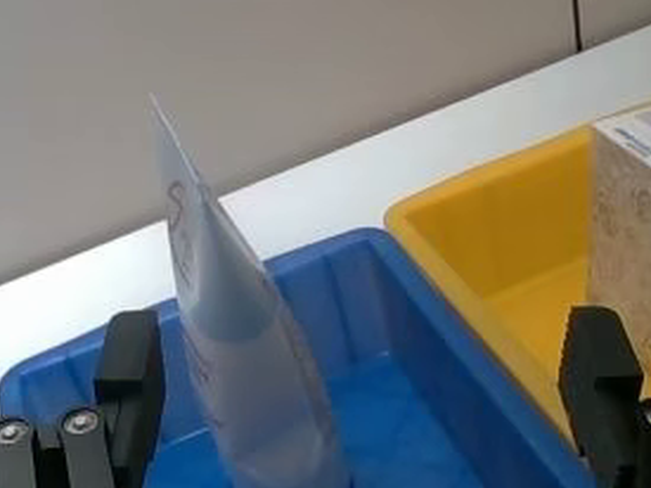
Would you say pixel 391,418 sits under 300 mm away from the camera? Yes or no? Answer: No
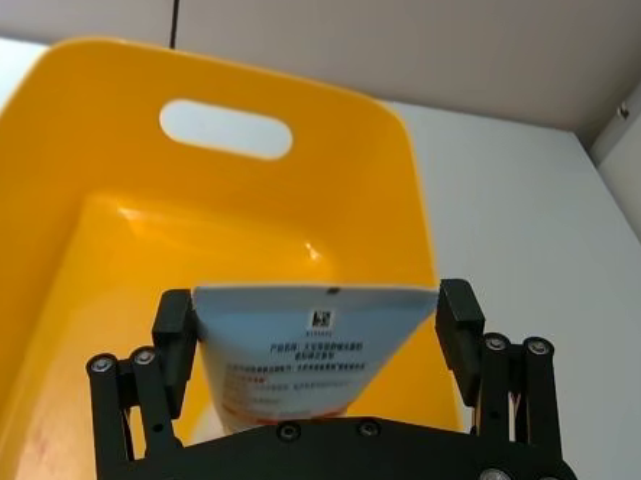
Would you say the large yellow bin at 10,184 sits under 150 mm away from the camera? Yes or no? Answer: No
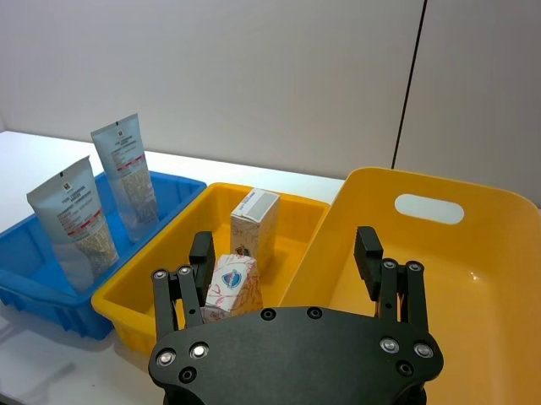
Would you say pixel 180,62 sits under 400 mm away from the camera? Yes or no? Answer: No
